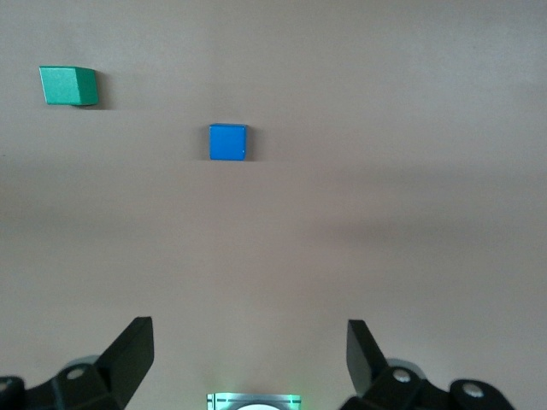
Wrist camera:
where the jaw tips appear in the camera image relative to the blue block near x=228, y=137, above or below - Below
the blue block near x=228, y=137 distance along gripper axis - 0.330 metres
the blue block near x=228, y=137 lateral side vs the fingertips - Left
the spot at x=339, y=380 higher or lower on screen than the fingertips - Lower
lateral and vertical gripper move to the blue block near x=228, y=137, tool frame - 0.054 metres left; 0.122 metres up
